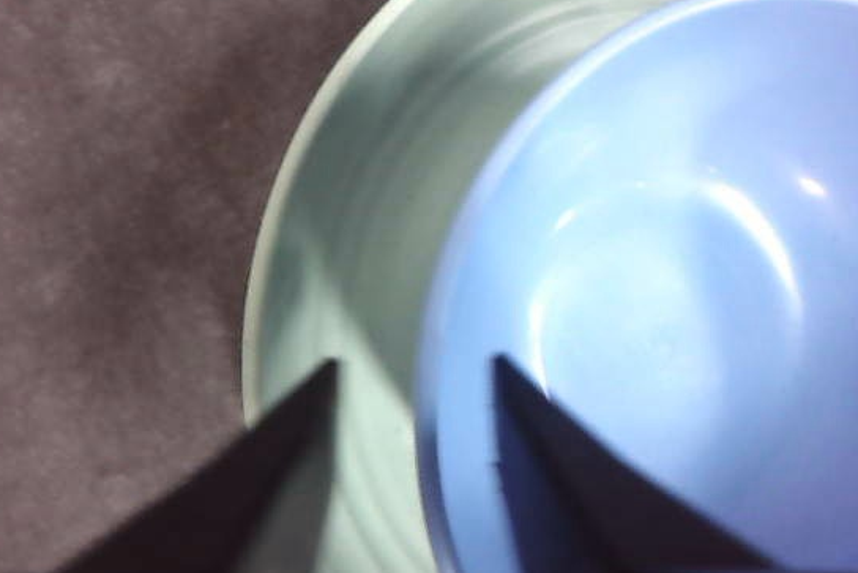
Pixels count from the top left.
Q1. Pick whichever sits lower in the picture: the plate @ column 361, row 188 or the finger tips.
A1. The finger tips.

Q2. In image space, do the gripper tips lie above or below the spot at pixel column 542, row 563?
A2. Above.

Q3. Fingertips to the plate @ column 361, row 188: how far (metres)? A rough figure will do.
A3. Roughly 0.05 metres.

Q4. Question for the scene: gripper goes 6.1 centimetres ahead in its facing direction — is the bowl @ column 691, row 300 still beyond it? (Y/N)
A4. N.

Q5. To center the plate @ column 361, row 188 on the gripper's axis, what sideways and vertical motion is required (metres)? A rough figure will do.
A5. 0.01 metres left, 0.02 metres up.

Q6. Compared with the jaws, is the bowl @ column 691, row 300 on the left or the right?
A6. Right.

